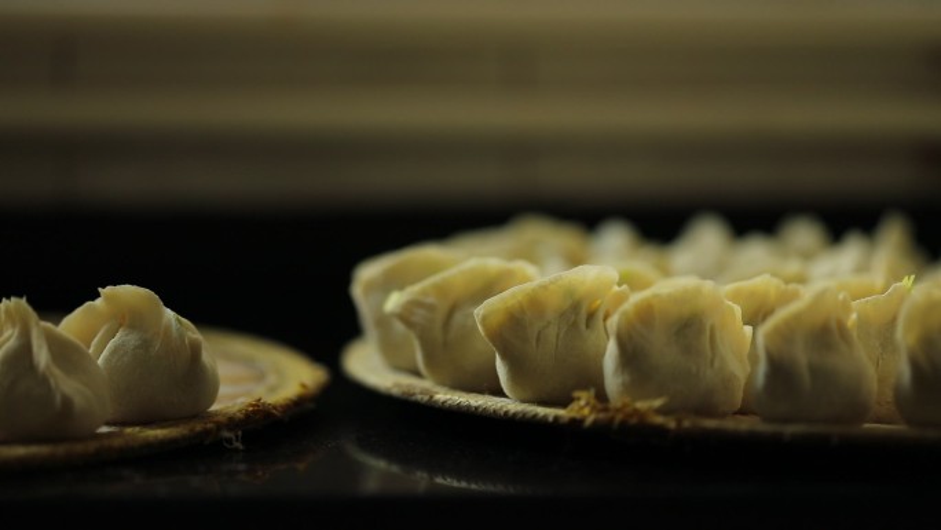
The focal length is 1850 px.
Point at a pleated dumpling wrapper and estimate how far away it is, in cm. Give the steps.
Position in the image: (145, 355)
Edges: (88, 302), (204, 410)
Size in pixels = sqrt((204 - 88)^2 + (410 - 302)^2) = 158 px
Actual size: about 5.3 cm
Distance = focal length * actual size / size in pixels = 1850 * 5.3 / 158 = 62.1 cm
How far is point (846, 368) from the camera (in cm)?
58.1
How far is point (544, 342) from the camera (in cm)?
62.9
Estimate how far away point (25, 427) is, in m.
0.58
